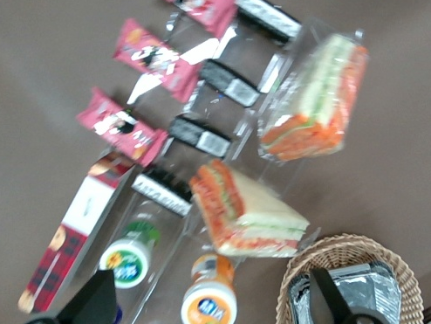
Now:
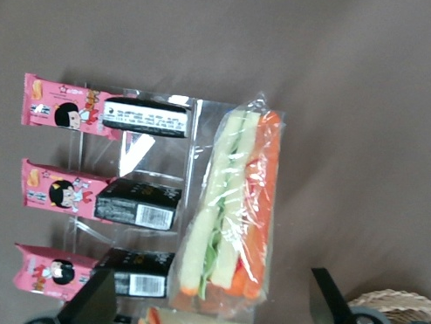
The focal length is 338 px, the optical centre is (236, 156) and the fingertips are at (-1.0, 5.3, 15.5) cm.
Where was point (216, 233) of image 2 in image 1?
[321, 96]
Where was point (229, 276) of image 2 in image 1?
[327, 122]
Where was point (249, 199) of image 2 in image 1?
[341, 89]
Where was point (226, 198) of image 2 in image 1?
[330, 80]
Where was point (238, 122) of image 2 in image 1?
[341, 41]
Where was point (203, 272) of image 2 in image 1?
[312, 112]
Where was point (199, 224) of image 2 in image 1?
[311, 86]
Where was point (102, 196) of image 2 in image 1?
[210, 61]
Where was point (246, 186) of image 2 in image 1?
[341, 80]
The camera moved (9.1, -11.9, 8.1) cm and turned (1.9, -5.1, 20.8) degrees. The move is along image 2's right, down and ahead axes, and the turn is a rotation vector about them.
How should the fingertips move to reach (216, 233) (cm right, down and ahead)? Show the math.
Match in image 1: (321, 96)
Lens distortion: small
With the camera's turn undone = (321, 96) rotated by (-1.9, 5.1, -20.8) degrees = (327, 74)
Parallax in y = 74 - 233 = -159 px
Pixels from centre = 74 - 156 = -82 px
Depth = (focal length · move down - pixels from centre · move ahead) / parallax = (338 · (-11.9) - (-82) · 8.1) / (-159) = (-4022.2 - (-664.2)) / (-159) = -3358 / (-159) = 21.1 cm
Right of the camera = (x - centre x) · depth / focal length = (216 - 236) · 21.1 / 338 = -1.2 cm
Down from the camera = (y - centre y) · depth / focal length = (233 - 156) · 21.1 / 338 = 4.8 cm
Offset = (right, down, depth) - fingertips = (-1.2, 4.8, 21.1) - (-1.0, 5.3, 15.5) = (-0.2, -0.5, 5.6) cm
Between the fingers? no
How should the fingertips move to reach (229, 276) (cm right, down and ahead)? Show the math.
Match in image 1: (327, 122)
Lens distortion: small
With the camera's turn undone = (327, 122) rotated by (-1.9, 5.1, -20.8) degrees = (342, 96)
Parallax in y = 96 - 276 = -180 px
Pixels from centre = 96 - 156 = -60 px
Depth = (focal length · move down - pixels from centre · move ahead) / parallax = (338 · (-11.9) - (-60) · 8.1) / (-180) = (-4022.2 - (-486)) / (-180) = -3536.2 / (-180) = 19.6 cm
Right of the camera = (x - centre x) · depth / focal length = (229 - 236) · 19.6 / 338 = -0.4 cm
Down from the camera = (y - centre y) · depth / focal length = (276 - 156) · 19.6 / 338 = 7.0 cm
Offset = (right, down, depth) - fingertips = (-0.4, 7.0, 19.6) - (-1.0, 5.3, 15.5) = (0.6, 1.7, 4.1) cm
Between the fingers? no
